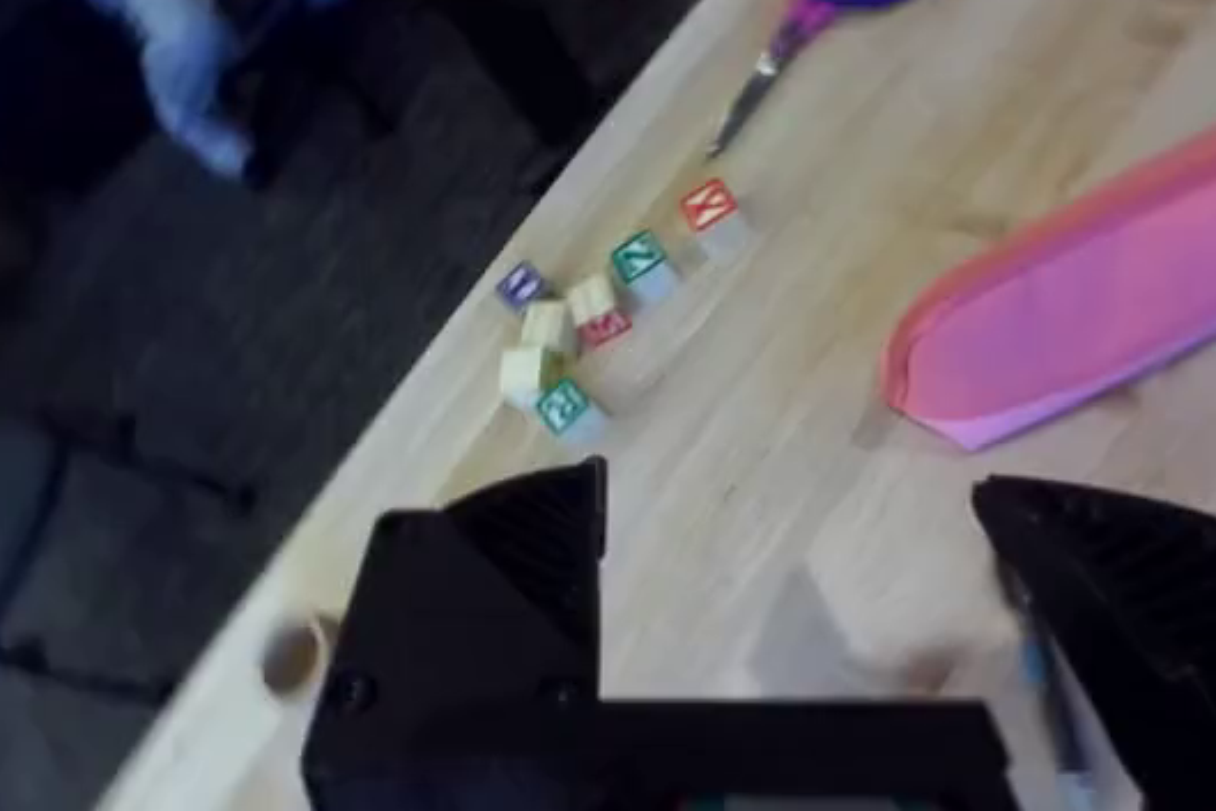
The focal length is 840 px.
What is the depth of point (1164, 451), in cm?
40.0
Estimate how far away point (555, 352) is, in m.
0.55
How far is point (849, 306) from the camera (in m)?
0.49
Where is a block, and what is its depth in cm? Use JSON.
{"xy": [529, 364], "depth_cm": 54.3}
